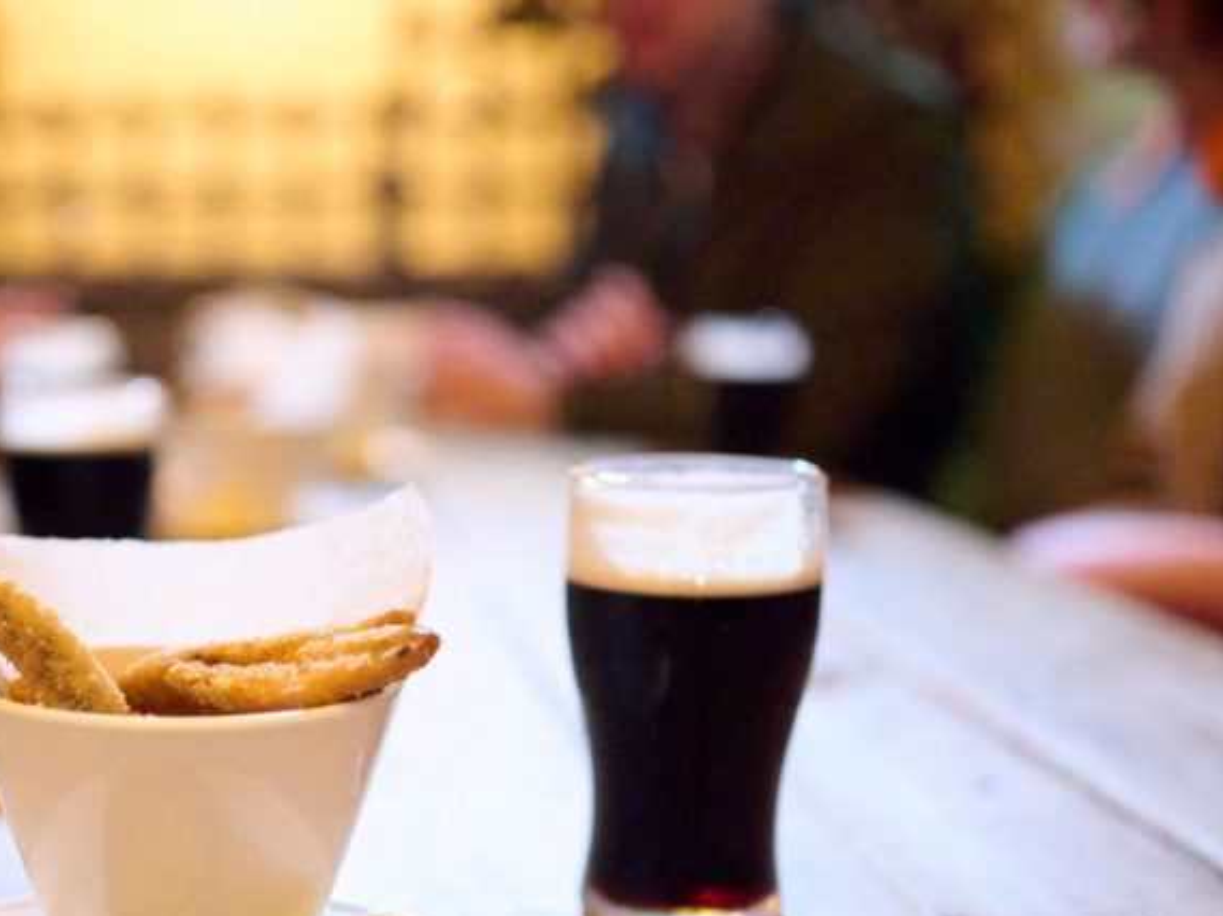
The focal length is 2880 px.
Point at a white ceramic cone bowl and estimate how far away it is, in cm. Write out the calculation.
Pixel: (179, 822)
Endpoints: (3, 809), (351, 831)
Size in the image = √((351 - 3)² + (831 - 809)²) = 349 px
True size ≈ 7.8 cm
Depth = focal length · true size / size in the image = 2880 · 7.8 / 349 = 64.4 cm
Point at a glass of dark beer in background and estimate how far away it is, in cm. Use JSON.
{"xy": [688, 678], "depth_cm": 73.6}
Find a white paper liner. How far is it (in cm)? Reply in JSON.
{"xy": [196, 579], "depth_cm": 72.6}
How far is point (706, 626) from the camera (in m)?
0.731
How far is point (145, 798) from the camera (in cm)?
63.4
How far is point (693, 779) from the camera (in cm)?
74.1
